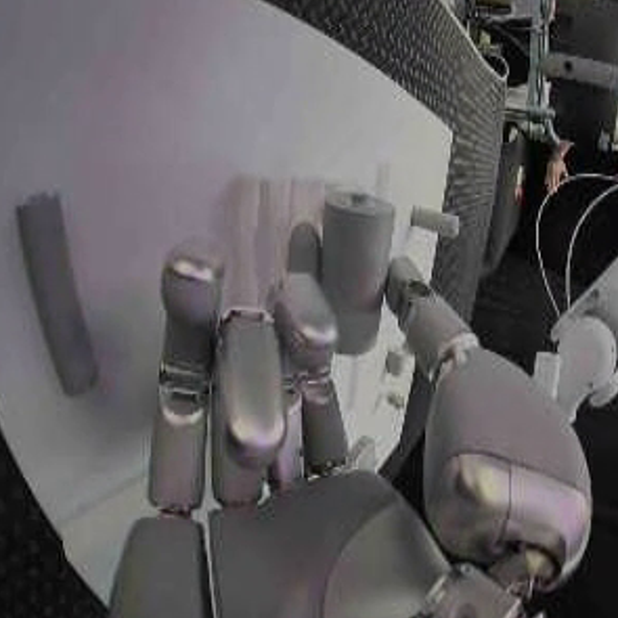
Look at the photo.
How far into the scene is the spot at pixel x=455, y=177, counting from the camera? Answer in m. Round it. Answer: It's about 0.32 metres away.
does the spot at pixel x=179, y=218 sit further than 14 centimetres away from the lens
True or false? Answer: False.
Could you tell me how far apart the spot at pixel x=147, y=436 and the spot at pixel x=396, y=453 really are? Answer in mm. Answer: My estimate is 431 millimetres.
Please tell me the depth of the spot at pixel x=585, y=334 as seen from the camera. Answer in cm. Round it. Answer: It's 22 centimetres away.
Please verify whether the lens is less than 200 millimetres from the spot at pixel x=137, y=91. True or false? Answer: True.
